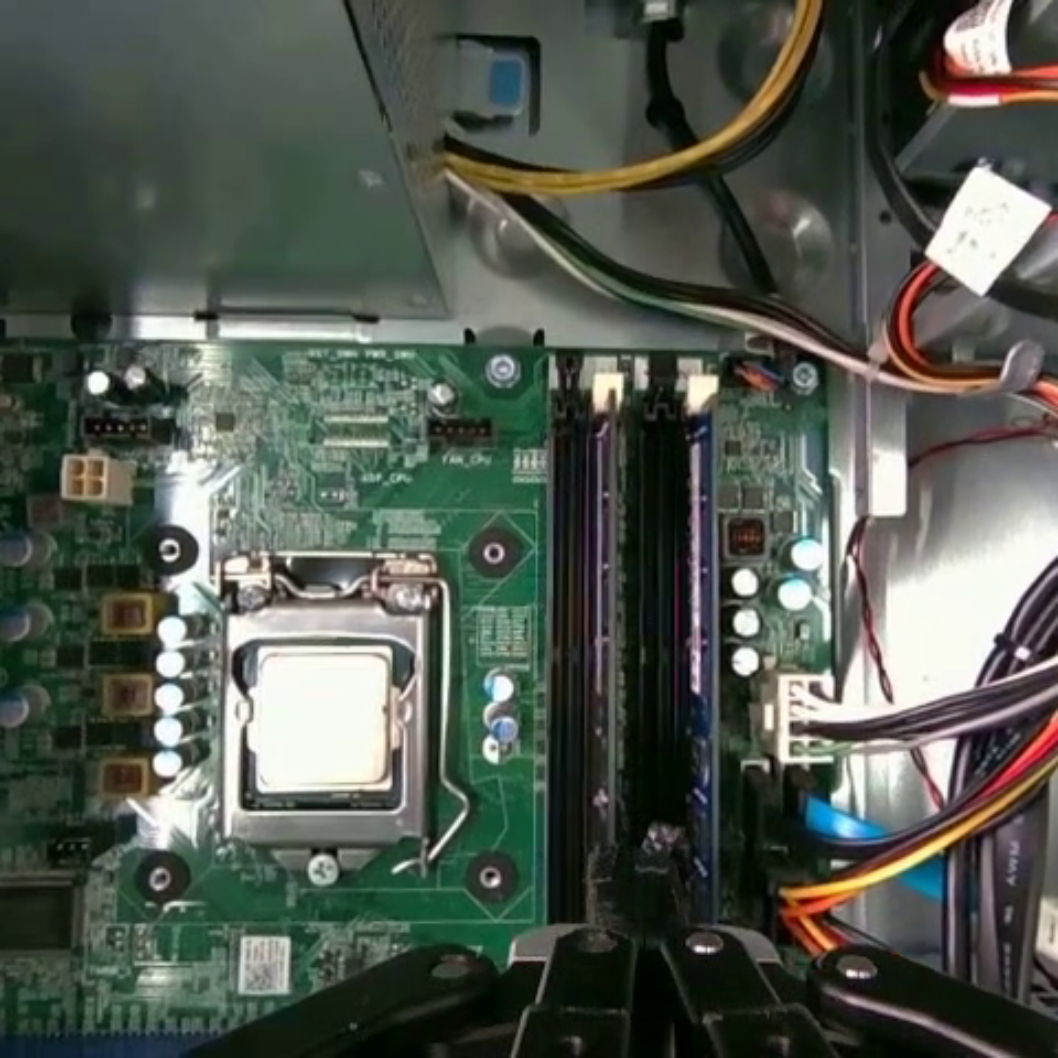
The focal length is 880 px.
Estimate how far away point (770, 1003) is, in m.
0.09
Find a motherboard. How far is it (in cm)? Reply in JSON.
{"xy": [285, 651], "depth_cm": 19.7}
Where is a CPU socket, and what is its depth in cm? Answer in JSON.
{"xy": [329, 629], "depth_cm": 19.8}
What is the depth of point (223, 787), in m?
0.19
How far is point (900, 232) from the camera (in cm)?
22.1
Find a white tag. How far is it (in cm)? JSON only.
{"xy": [995, 219], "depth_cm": 13.9}
